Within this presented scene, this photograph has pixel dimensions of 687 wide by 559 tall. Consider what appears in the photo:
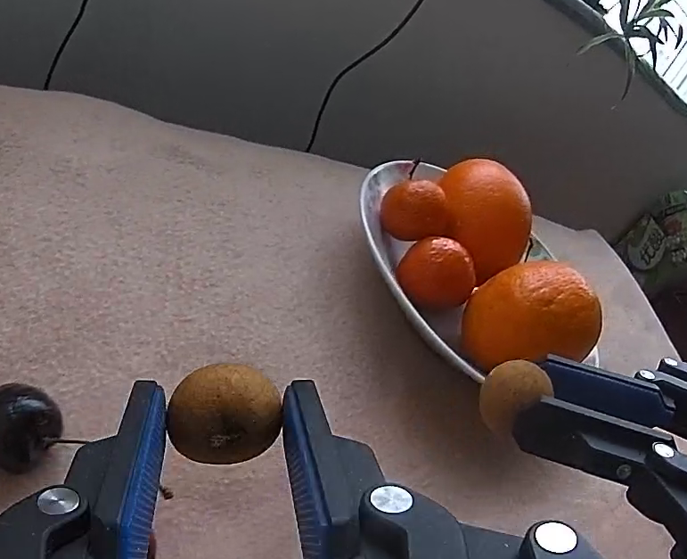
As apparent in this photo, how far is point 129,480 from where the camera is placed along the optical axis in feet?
0.269

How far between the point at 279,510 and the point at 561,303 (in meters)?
0.155

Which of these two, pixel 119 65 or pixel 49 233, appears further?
pixel 119 65

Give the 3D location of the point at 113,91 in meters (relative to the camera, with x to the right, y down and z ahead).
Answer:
(-0.186, -0.158, 0.405)

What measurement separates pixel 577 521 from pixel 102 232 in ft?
0.920

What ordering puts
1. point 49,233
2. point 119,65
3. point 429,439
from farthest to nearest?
point 119,65
point 429,439
point 49,233

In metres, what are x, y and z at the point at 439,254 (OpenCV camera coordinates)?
(0.049, -0.012, 0.274)

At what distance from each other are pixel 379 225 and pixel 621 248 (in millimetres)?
805

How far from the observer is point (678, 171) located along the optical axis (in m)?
0.829

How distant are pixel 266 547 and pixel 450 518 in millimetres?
111

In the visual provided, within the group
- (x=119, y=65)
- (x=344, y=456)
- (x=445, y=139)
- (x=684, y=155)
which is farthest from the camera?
(x=684, y=155)

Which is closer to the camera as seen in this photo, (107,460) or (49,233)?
(107,460)

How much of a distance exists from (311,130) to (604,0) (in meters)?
0.426

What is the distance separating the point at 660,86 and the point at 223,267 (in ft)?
2.326

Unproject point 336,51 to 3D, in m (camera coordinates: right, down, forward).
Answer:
(0.000, -0.200, 0.455)

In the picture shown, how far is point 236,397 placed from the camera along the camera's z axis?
118 mm

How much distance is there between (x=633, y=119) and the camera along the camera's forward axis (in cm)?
68.4

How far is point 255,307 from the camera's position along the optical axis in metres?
0.240

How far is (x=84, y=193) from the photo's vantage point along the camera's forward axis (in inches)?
8.90

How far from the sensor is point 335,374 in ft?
0.784

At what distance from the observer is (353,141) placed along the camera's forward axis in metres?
0.540

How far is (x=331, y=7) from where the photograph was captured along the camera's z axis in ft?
1.381

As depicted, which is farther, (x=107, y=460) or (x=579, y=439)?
(x=579, y=439)
